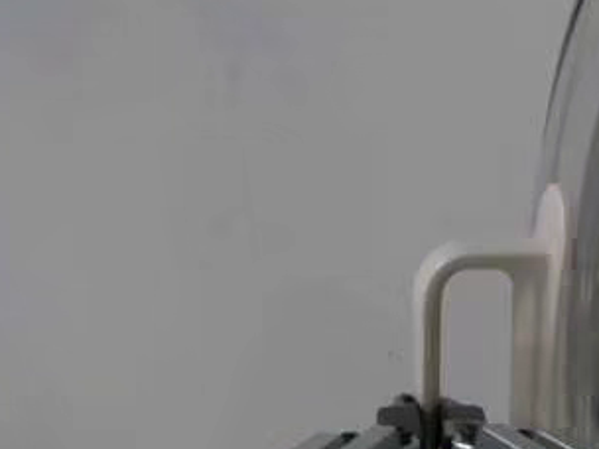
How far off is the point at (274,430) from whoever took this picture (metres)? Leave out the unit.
0.551
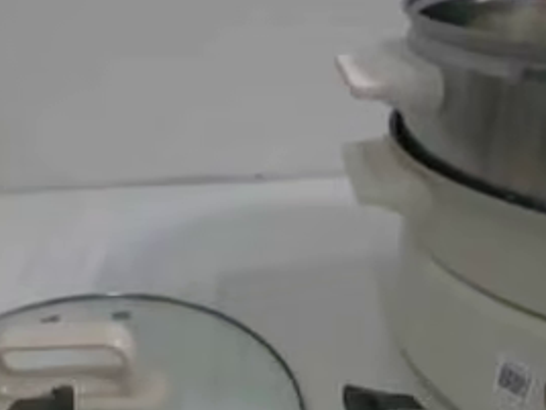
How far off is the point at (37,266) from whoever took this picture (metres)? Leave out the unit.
0.571
